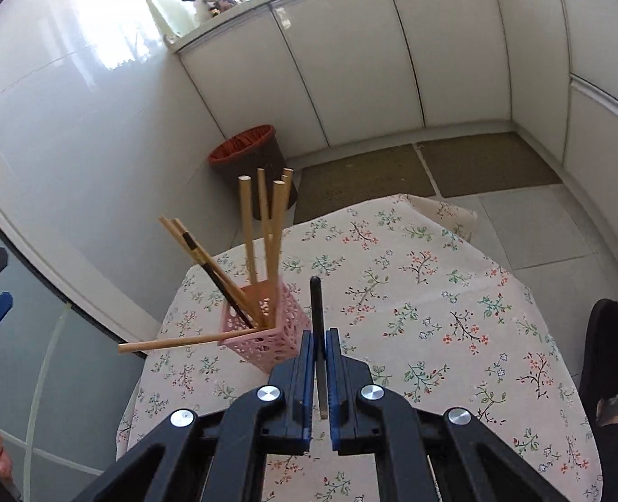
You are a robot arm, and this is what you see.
the holder @ <264, 335> depth estimate: 262 millimeters
nearer of the bin @ <252, 151> and the desk @ <437, 316>: the desk
depth at the point at <462, 266>: 338 millimeters
the point at <444, 254> camera distance: 359 millimeters
which nearer the point at <344, 169> or the point at <413, 185>: the point at <413, 185>
